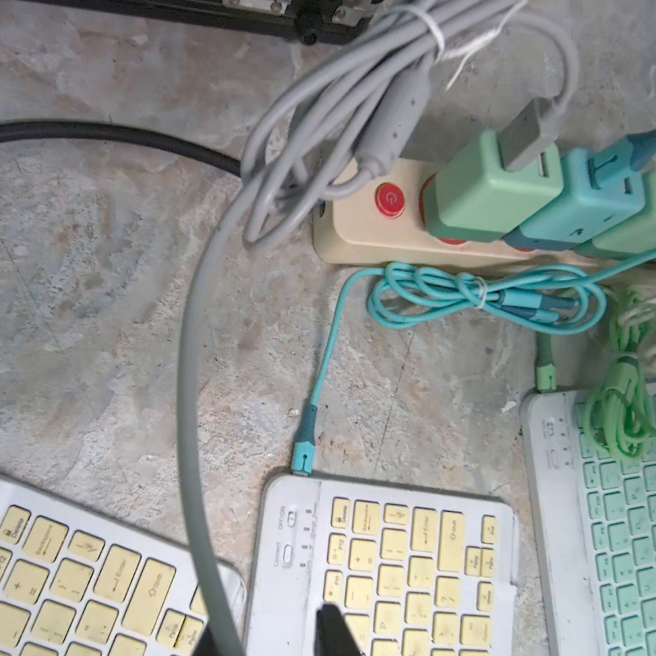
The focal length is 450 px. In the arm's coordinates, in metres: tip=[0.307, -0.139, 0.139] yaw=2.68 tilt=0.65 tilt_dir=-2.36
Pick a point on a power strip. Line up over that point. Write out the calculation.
Power strip: pixel (367, 228)
Going straight down, the gripper lands at: (211, 512)
Error right in the picture ≈ 0.073 m
Error up in the picture ≈ 0.130 m
Picture right, in the arm's axes = (cos(yaw), sin(yaw)) = (cos(2.68), sin(2.68)) = (-0.895, 0.445)
Picture up, in the arm's axes = (-sin(yaw), cos(yaw)) = (-0.445, -0.895)
Move = error right × picture right + error up × picture up = 0.073 × (-0.895, 0.445) + 0.130 × (-0.445, -0.895) = (-0.123, -0.084) m
Target = tip + move = (0.307, -0.139) + (-0.123, -0.084) = (0.184, -0.223) m
Distance to move = √((-0.123)² + (-0.084)²) = 0.149 m
Lined up already (within 0.02 m)? 0.149 ≥ 0.02, so no
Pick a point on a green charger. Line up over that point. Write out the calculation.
Green charger: pixel (479, 197)
Going straight down, the gripper lands at: (211, 512)
Error right in the picture ≈ 0.107 m
Error up in the picture ≈ 0.129 m
Picture right, in the arm's axes = (cos(yaw), sin(yaw)) = (cos(2.68), sin(2.68)) = (-0.895, 0.445)
Picture up, in the arm's axes = (-sin(yaw), cos(yaw)) = (-0.445, -0.895)
Move = error right × picture right + error up × picture up = 0.107 × (-0.895, 0.445) + 0.129 × (-0.445, -0.895) = (-0.153, -0.068) m
Target = tip + move = (0.307, -0.139) + (-0.153, -0.068) = (0.154, -0.207) m
Distance to move = √((-0.153)² + (-0.068)²) = 0.167 m
Lined up already (within 0.02 m)? 0.167 ≥ 0.02, so no
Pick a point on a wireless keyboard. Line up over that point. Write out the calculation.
Wireless keyboard: pixel (16, 642)
Going straight down, the gripper lands at: (211, 512)
Error right in the picture ≈ -0.084 m
Error up in the picture ≈ -0.047 m
Picture right, in the arm's axes = (cos(yaw), sin(yaw)) = (cos(2.68), sin(2.68)) = (-0.895, 0.445)
Picture up, in the arm's axes = (-sin(yaw), cos(yaw)) = (-0.445, -0.895)
Move = error right × picture right + error up × picture up = -0.084 × (-0.895, 0.445) + (-0.047) × (-0.445, -0.895) = (0.096, 0.005) m
Target = tip + move = (0.307, -0.139) + (0.096, 0.005) = (0.403, -0.134) m
Distance to move = √(0.096² + 0.005²) = 0.096 m
Lined up already (within 0.02 m)? 0.096 ≥ 0.02, so no
